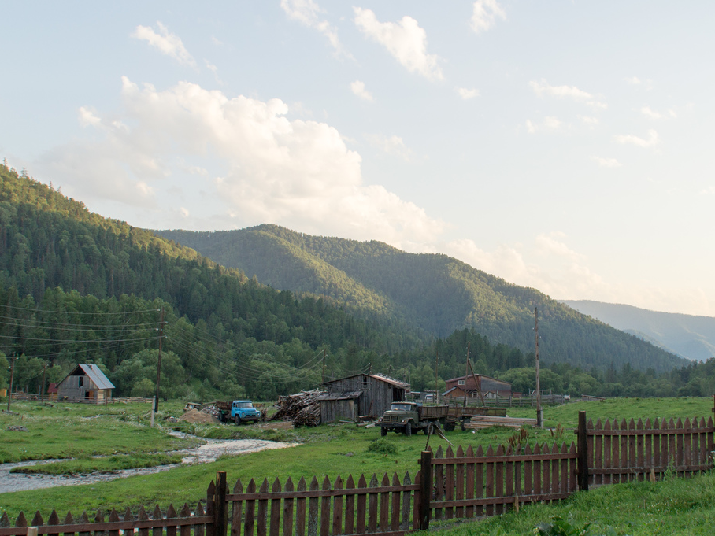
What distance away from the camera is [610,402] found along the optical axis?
52.2 m

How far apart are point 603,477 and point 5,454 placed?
30777 millimetres

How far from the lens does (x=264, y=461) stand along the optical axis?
2597cm

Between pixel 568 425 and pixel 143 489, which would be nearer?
pixel 143 489

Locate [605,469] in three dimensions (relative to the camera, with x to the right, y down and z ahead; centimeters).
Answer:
(501, 407, 1165)

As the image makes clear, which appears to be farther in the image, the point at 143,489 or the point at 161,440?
the point at 161,440

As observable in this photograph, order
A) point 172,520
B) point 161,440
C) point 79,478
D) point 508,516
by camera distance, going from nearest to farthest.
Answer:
point 172,520, point 508,516, point 79,478, point 161,440

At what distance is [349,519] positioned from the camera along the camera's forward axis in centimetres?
954

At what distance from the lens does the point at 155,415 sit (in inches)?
2233

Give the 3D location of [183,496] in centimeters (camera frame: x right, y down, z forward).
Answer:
(-484, 651, 1781)

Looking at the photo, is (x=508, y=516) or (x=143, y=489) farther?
(x=143, y=489)

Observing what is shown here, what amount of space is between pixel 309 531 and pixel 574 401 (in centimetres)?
6950

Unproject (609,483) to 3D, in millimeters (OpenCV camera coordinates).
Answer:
(5116, 4391, 11734)

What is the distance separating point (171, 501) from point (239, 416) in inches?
1867

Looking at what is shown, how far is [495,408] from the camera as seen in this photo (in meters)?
56.0

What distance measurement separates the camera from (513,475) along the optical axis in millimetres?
10941

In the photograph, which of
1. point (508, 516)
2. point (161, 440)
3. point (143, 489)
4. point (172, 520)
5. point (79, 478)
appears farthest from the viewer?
point (161, 440)

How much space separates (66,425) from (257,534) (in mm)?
41738

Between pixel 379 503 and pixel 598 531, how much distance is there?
499 centimetres

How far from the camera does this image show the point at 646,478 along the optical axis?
11861 mm

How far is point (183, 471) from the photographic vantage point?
2529 cm

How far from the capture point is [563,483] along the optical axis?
11.3 meters

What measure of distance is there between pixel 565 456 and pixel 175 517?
712cm
